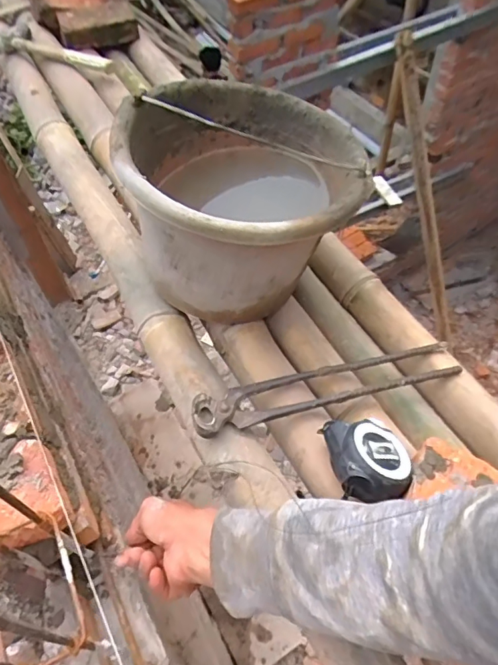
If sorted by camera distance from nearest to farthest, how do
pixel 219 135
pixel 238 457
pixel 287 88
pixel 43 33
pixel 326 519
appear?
pixel 326 519, pixel 238 457, pixel 219 135, pixel 43 33, pixel 287 88

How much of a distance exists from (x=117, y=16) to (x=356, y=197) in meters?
0.890

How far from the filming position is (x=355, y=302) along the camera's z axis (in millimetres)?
657

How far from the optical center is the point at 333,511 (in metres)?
0.379

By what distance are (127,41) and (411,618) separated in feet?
3.943

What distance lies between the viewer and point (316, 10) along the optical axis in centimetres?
204.6

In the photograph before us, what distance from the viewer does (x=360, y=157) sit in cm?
52.6

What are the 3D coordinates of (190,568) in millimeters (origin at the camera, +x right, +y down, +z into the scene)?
(-53, 214, 439)

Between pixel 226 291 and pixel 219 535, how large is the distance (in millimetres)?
250

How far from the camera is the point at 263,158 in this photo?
26.10 inches

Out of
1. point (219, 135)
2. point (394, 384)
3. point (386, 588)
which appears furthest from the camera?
point (219, 135)

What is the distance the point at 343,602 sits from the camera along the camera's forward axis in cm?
33.2

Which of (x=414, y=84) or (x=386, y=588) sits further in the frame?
(x=414, y=84)

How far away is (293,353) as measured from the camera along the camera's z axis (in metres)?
0.611

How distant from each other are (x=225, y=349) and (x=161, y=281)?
11.4 centimetres

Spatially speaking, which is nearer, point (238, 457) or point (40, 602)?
point (238, 457)

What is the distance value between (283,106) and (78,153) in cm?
38.8

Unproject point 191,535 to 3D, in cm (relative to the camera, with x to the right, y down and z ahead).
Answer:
(-5.3, 18.7, 44.5)

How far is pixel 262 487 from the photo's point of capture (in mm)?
471

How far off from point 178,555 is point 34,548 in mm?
148

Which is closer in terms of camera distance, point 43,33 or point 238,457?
point 238,457

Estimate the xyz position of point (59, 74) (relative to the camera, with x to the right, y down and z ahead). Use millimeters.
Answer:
(-387, -527, 987)

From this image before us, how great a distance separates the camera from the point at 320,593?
13.51 inches
